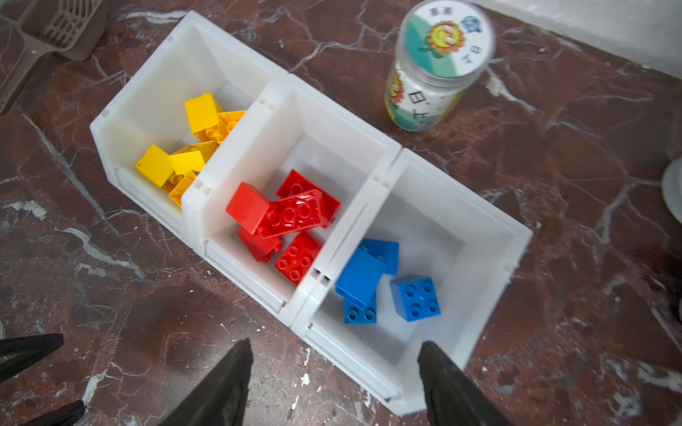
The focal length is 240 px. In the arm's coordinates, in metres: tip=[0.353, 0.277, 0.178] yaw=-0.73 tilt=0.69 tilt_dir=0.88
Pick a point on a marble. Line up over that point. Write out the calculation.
Marble: at (559, 138)
Spot straight below the gripper: (339, 301)
Error right in the image ≈ 0.265 m
Error up in the image ≈ 0.176 m
Image right, in the arm's axes = (cos(yaw), sin(yaw)) = (cos(-0.73), sin(-0.73)) = (0.745, -0.667)
Image up, in the arm's axes = (-sin(yaw), cos(yaw)) = (0.667, 0.745)
Move = error right × image right + error up × image up = 0.265 × (0.745, -0.667) + 0.176 × (0.667, 0.745) = (0.315, -0.046) m
Goal = tip + move = (0.353, 0.277) + (0.315, -0.046) = (0.668, 0.231) m
Length of the move = √(0.315² + (-0.046)²) = 0.318 m
Lined up before the move (within 0.02 m)? 0.318 ≥ 0.02, so no
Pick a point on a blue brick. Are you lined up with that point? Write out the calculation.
Blue brick: at (413, 290)
Spot straight below the gripper: (339, 301)
Error right in the image ≈ 0.067 m
Error up in the image ≈ 0.013 m
Image right, in the arm's axes = (cos(yaw), sin(yaw)) = (cos(-0.73), sin(-0.73)) = (0.745, -0.667)
Image up, in the arm's axes = (-sin(yaw), cos(yaw)) = (0.667, 0.745)
Move = error right × image right + error up × image up = 0.067 × (0.745, -0.667) + 0.013 × (0.667, 0.745) = (0.059, -0.035) m
Goal = tip + move = (0.353, 0.277) + (0.059, -0.035) = (0.412, 0.242) m
Length of the move = √(0.059² + (-0.035)²) = 0.069 m
Lined up (within 0.02 m)? 0.069 ≥ 0.02, so no
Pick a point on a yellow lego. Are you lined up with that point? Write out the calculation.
Yellow lego: at (155, 166)
Spot straight below the gripper: (339, 301)
Error right in the image ≈ -0.196 m
Error up in the image ≈ 0.129 m
Image right, in the arm's axes = (cos(yaw), sin(yaw)) = (cos(-0.73), sin(-0.73)) = (0.745, -0.667)
Image up, in the arm's axes = (-sin(yaw), cos(yaw)) = (0.667, 0.745)
Move = error right × image right + error up × image up = -0.196 × (0.745, -0.667) + 0.129 × (0.667, 0.745) = (-0.060, 0.227) m
Goal = tip + move = (0.353, 0.277) + (-0.060, 0.227) = (0.293, 0.504) m
Length of the move = √((-0.060)² + 0.227²) = 0.235 m
Lined up (within 0.02 m)? 0.235 ≥ 0.02, so no
